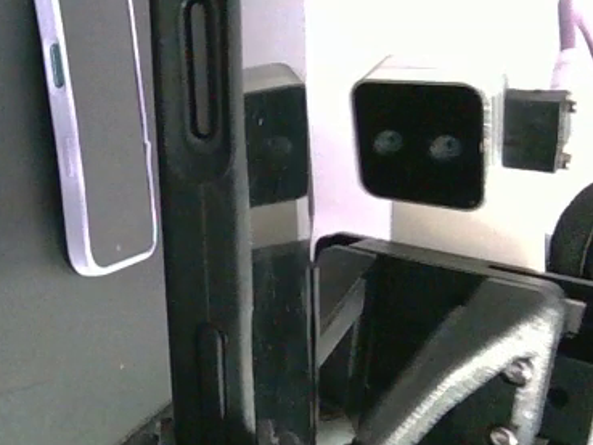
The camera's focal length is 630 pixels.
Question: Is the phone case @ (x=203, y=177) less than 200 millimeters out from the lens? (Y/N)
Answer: Y.

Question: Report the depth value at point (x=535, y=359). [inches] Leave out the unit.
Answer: 6.9

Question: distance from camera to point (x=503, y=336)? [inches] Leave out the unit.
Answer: 6.6

